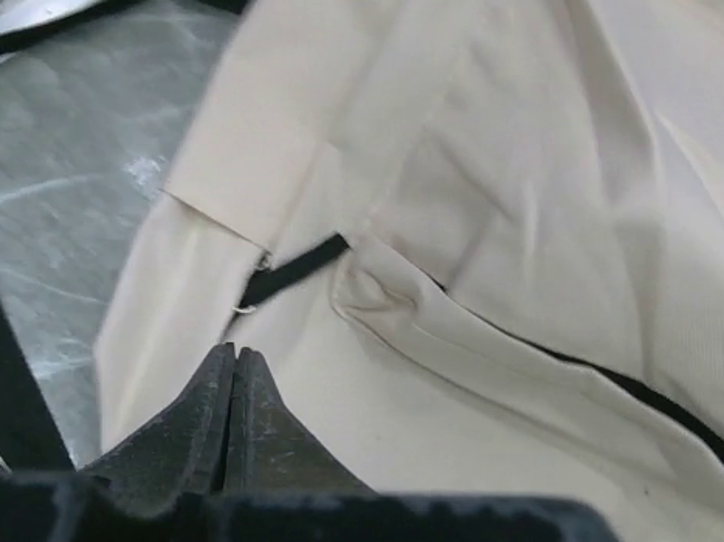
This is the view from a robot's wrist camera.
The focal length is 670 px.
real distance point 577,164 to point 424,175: 5.1 cm
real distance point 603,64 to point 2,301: 25.5 cm
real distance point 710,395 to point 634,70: 11.4 cm
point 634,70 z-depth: 23.5 cm
